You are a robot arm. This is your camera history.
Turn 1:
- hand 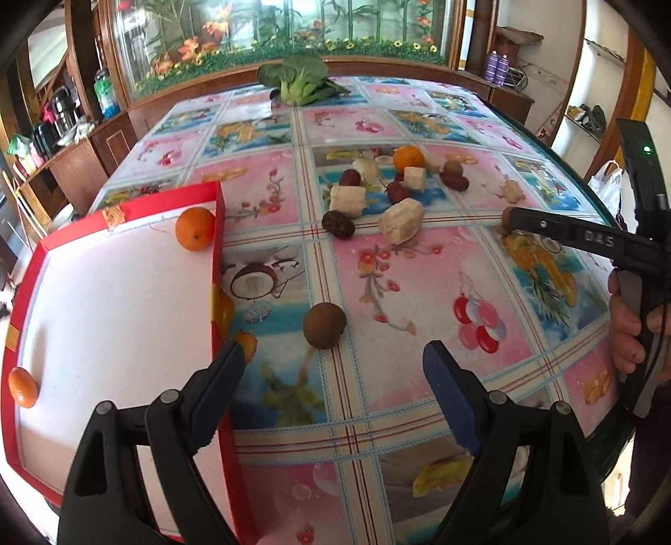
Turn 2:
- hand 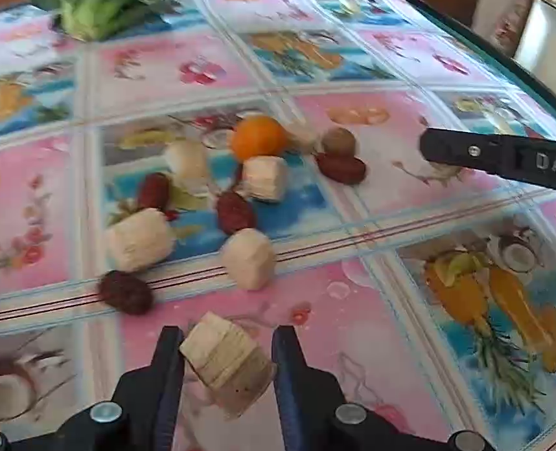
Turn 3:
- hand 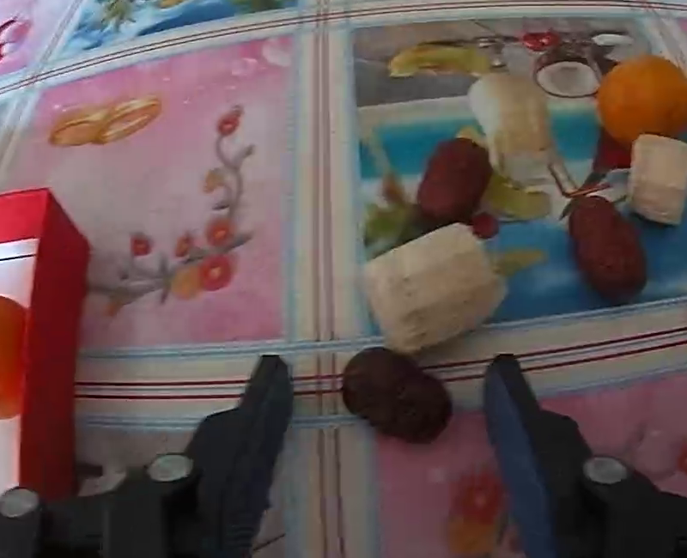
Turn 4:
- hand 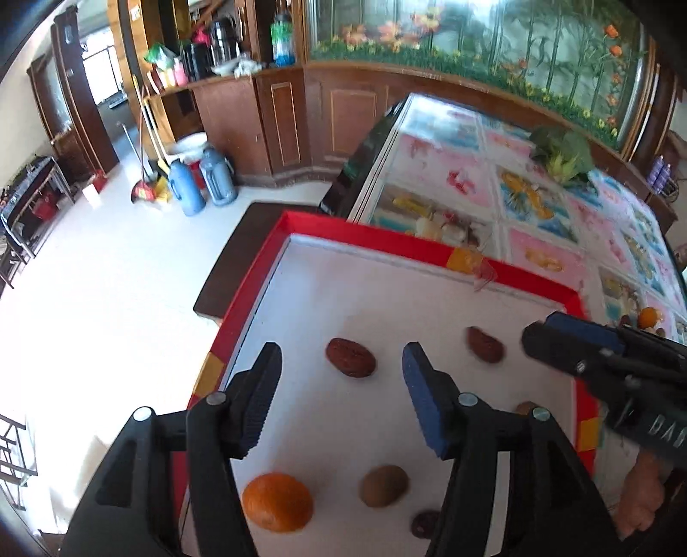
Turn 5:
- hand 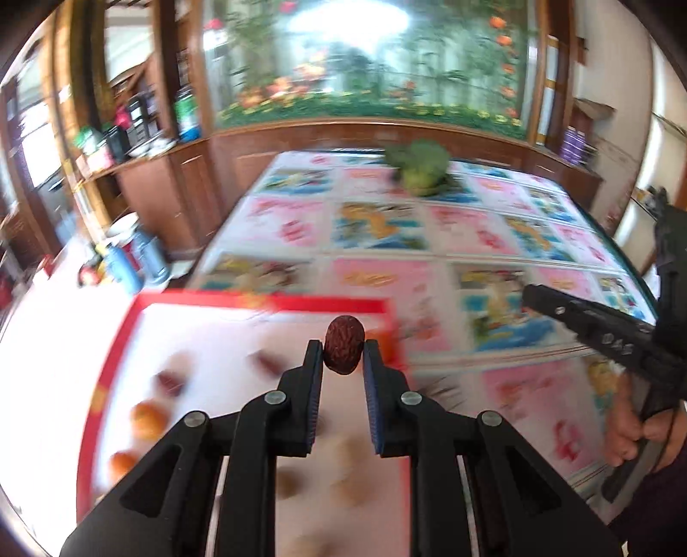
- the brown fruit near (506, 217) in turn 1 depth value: 201 mm
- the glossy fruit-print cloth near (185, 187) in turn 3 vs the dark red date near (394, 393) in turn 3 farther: the glossy fruit-print cloth
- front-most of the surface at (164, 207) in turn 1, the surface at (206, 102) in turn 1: the surface at (164, 207) in turn 1
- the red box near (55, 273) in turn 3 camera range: 137 mm
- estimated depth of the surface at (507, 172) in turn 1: 278 mm
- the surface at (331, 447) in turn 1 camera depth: 114 mm
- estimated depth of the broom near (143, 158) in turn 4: 1480 mm
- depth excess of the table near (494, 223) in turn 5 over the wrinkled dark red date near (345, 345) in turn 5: 270 mm
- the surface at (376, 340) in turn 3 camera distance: 137 mm
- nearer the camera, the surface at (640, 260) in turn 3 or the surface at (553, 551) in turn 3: the surface at (553, 551) in turn 3
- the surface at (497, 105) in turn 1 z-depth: 1041 mm
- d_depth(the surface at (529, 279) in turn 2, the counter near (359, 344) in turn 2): 37 mm
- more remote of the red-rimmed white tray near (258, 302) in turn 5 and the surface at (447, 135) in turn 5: the surface at (447, 135) in turn 5
